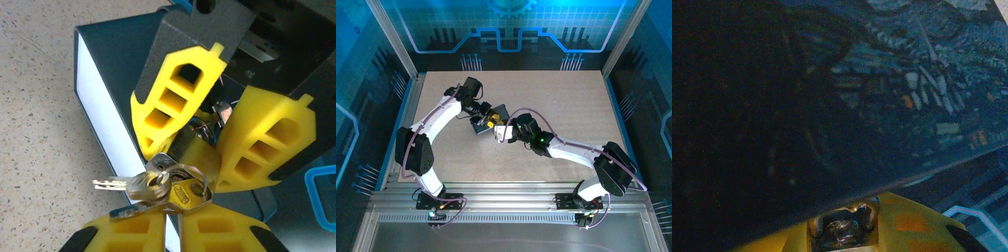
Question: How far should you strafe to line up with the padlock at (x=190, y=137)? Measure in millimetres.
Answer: 9 millimeters right

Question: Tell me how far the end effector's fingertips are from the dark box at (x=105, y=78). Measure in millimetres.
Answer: 76 millimeters

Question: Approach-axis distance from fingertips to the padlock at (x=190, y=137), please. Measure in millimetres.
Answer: 16 millimeters

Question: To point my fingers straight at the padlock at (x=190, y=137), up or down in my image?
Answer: up

